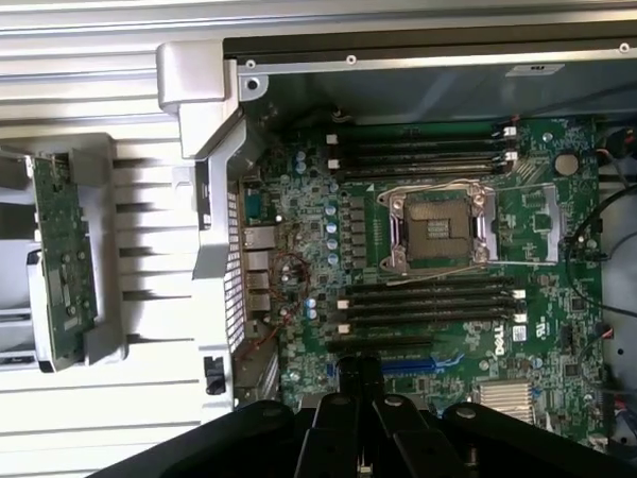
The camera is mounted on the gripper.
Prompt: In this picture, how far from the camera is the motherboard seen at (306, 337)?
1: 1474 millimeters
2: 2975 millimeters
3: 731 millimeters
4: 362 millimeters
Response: 4

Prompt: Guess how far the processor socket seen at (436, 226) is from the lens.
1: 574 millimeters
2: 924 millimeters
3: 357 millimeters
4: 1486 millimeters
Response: 3

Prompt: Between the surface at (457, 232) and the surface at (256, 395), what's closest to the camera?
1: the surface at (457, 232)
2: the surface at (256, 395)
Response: 2

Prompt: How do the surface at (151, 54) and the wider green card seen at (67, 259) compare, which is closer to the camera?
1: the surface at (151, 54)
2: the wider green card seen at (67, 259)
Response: 2

